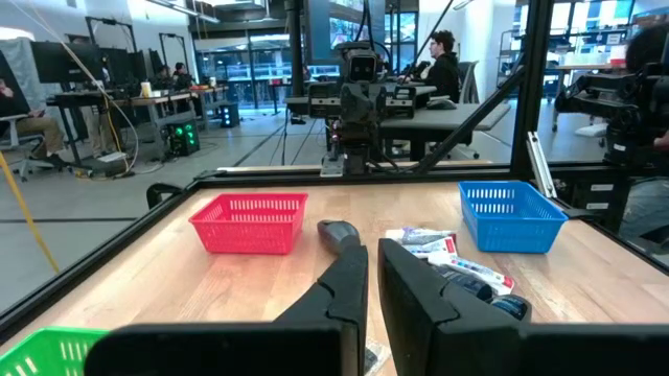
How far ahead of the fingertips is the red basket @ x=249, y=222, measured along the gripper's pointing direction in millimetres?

Approximately 332 mm.

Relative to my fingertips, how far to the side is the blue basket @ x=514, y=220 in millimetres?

Right: 219 mm.

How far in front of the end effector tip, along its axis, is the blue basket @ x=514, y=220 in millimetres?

Approximately 302 mm.

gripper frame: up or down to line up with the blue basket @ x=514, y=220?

Down.

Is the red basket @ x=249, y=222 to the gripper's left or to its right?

Left.

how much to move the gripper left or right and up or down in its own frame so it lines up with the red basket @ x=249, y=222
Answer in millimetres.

Left: 134 mm and down: 147 mm.

